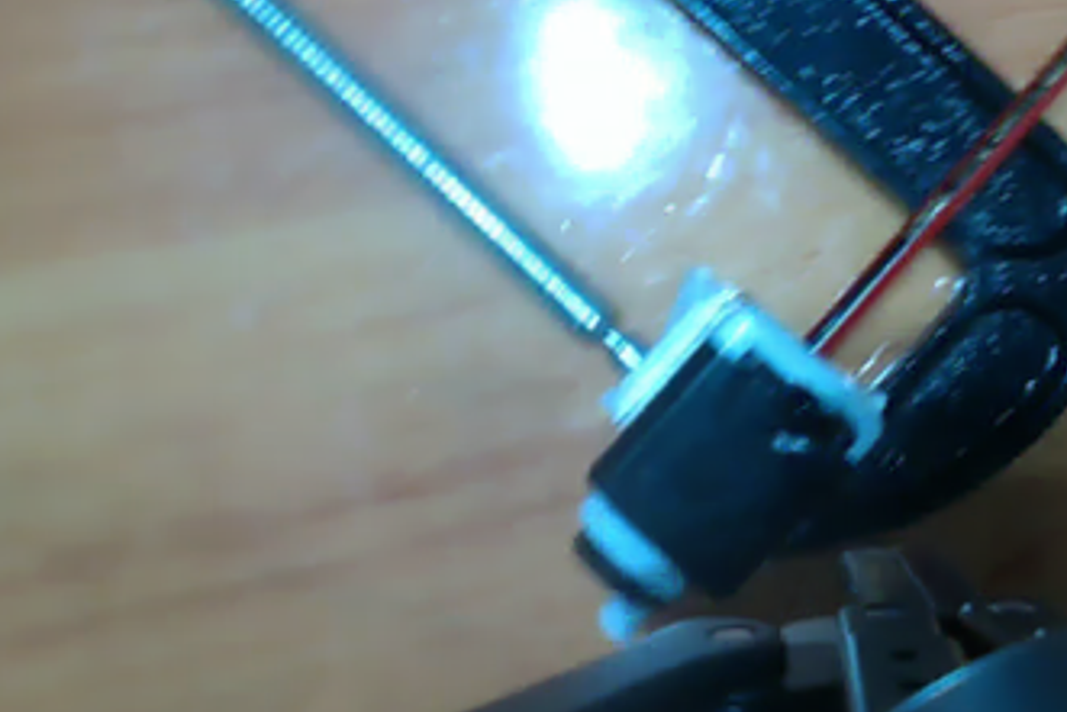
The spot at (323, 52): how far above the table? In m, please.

0.02 m

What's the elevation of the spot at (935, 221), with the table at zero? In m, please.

0.02 m

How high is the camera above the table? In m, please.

0.41 m

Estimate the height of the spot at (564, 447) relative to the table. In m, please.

0.00 m

